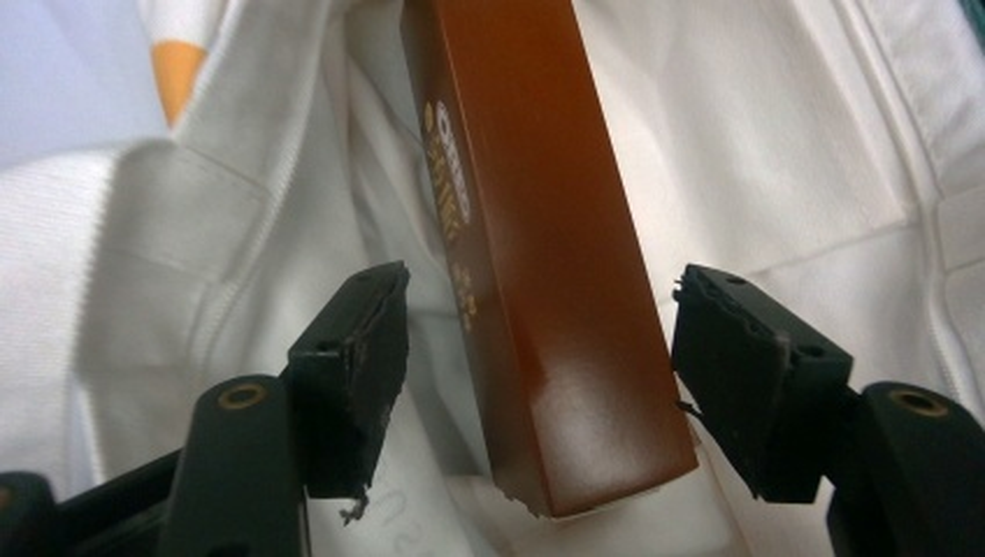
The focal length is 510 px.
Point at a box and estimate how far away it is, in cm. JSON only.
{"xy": [547, 254], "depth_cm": 14.5}
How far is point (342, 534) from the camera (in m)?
0.14
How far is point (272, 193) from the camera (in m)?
0.12
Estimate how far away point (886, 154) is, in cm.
18.1
